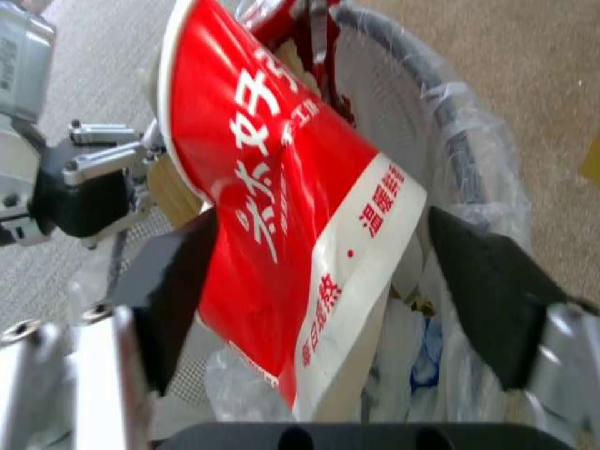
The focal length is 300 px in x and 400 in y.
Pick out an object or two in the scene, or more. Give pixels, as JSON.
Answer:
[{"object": "cup", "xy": [281, 207]}]

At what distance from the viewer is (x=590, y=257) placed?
0.364 m

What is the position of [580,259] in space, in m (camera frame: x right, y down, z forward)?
(0.346, 0.033, 0.367)

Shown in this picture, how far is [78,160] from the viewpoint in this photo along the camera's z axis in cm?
18.1

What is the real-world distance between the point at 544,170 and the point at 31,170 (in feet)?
1.838

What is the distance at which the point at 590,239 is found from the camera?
37.1cm

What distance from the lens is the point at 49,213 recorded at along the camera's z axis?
0.181 m

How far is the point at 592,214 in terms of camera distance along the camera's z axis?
38.1 cm

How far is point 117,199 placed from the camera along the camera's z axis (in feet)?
0.633

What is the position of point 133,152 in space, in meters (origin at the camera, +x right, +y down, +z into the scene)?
(-0.103, -0.033, 0.188)

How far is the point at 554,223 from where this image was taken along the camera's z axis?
15.48 inches

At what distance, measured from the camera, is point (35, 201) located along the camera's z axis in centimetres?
17.9

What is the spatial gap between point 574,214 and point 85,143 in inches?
21.02
